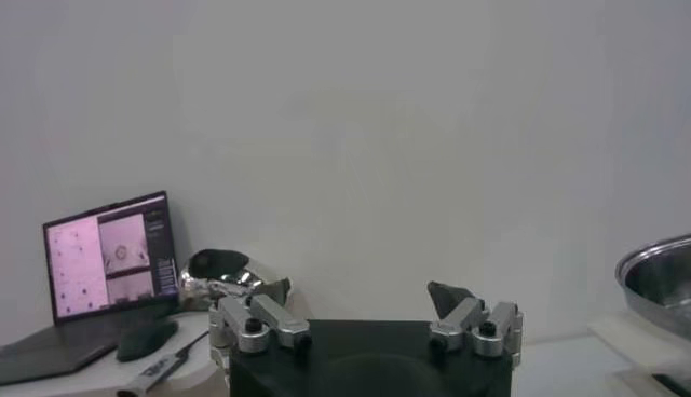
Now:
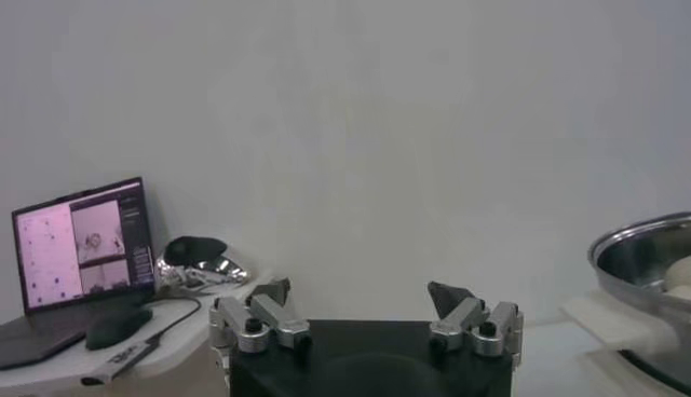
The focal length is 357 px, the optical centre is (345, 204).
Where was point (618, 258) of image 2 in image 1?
[645, 276]
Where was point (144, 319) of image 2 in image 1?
[170, 332]
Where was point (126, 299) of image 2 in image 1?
[152, 310]
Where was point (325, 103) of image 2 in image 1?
[345, 118]
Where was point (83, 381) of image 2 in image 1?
[119, 394]
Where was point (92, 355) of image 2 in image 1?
[123, 367]
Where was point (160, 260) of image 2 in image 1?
[184, 272]
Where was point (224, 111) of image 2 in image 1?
[245, 127]
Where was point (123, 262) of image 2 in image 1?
[148, 274]
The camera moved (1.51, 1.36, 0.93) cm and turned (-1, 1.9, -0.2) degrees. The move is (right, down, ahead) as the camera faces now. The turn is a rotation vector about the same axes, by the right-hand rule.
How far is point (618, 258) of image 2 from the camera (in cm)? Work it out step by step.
Same point in image 1: (645, 276)
Lens distortion: small
Corrected for the turn = (645, 276) rotated by (1, -1.9, 0.2) degrees = (624, 269)
Disparity in y = 269 − 258 = 11 px
Pixels from centre = 269 − 204 = 65 px
Depth = (focal length × move down − pixels from centre × move ahead) ÷ disparity = (357 × 1.36 − 65 × 0.93) ÷ 11 = (485.52 − 60.45) ÷ 11 = 425.07 ÷ 11 = 38.6 cm
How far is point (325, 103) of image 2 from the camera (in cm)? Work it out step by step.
Same point in image 1: (345, 118)
Lens distortion: small
Corrected for the turn = (345, 118) rotated by (1, -1.9, 0.2) degrees = (333, 111)
Disparity in x = 333 − 325 = 8 px, too small to triangulate
Depth ≈ 68.3 cm
